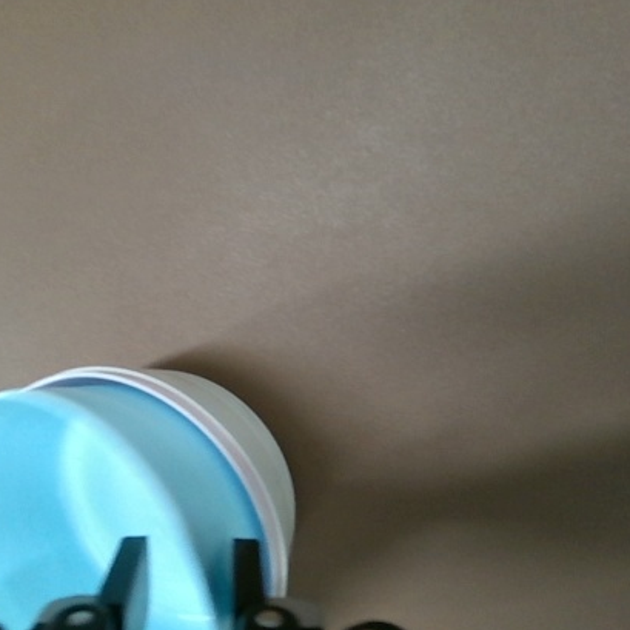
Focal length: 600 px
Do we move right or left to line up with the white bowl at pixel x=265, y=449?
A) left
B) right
B
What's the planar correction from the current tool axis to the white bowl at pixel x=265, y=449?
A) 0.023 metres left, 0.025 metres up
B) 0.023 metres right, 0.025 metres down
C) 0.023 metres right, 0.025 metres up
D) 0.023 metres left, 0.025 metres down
C
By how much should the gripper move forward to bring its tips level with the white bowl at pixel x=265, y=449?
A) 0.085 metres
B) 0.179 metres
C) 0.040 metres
C
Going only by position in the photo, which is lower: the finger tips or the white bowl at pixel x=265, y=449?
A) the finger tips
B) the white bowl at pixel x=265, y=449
A
